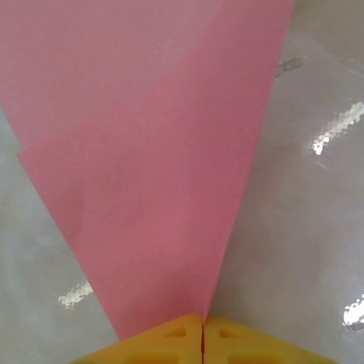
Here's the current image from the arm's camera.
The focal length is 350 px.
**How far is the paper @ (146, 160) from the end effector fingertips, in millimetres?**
Something like 49 mm.

